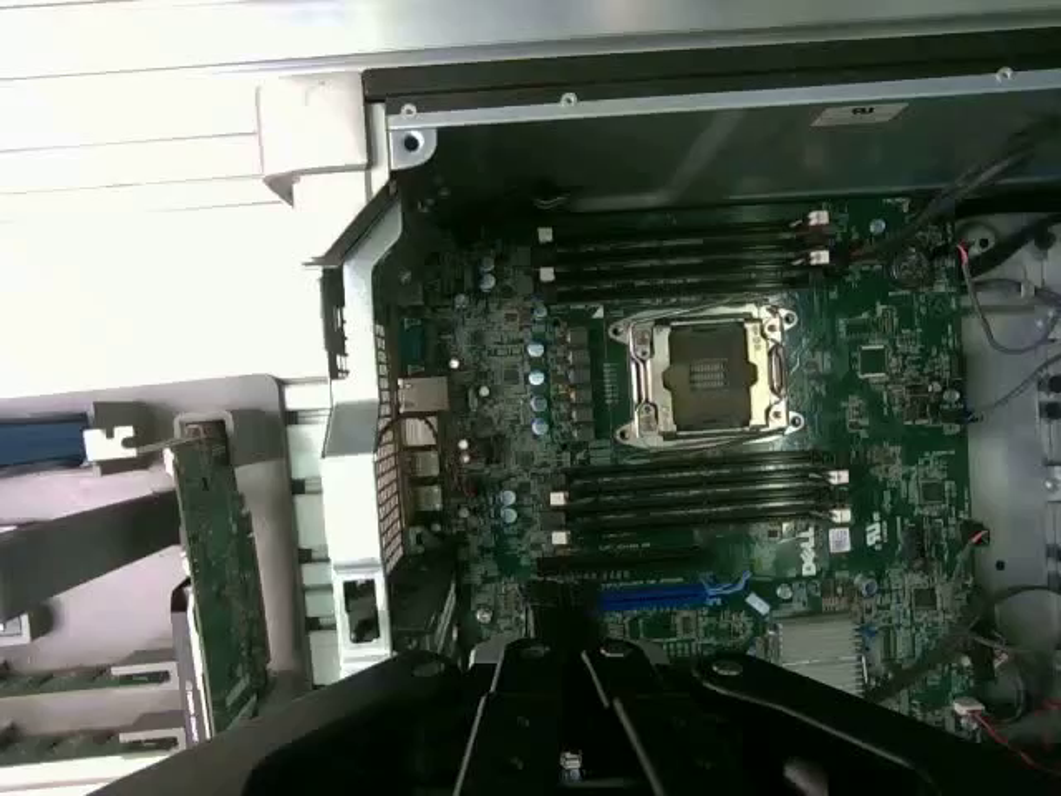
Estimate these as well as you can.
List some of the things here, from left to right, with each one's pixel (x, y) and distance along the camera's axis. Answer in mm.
1. green circuit board card: [231, 655], 314 mm
2. black RAM slot: [567, 241], 350 mm
3. black RAM slot: [579, 486], 353 mm
4. black RAM slot: [604, 261], 351 mm
5. black RAM slot: [672, 267], 351 mm
6. silver CPU socket: [700, 377], 352 mm
7. black RAM slot: [708, 463], 354 mm
8. black RAM slot: [720, 495], 355 mm
9. black RAM slot: [733, 284], 352 mm
10. green computer motherboard: [735, 428], 354 mm
11. black RAM slot: [804, 506], 353 mm
12. black cable: [954, 640], 357 mm
13. black cable: [1003, 249], 371 mm
14. black cable: [1020, 146], 276 mm

